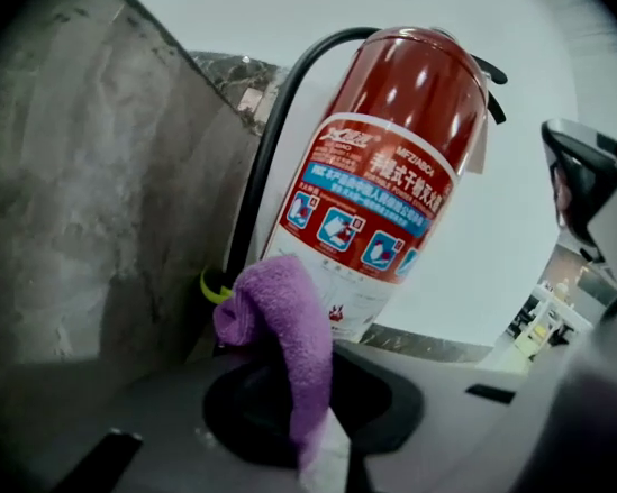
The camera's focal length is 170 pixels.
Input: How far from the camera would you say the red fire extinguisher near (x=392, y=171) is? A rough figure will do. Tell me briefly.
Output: 3 inches or so.
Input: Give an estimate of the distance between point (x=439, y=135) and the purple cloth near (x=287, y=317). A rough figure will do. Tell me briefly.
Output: Roughly 5 inches.
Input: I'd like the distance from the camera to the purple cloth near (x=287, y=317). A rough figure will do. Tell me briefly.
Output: That's 3 inches.
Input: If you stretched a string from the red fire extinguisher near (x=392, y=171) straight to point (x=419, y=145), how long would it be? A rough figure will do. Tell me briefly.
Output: Roughly 1 inch.
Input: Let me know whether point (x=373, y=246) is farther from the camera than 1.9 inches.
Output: yes
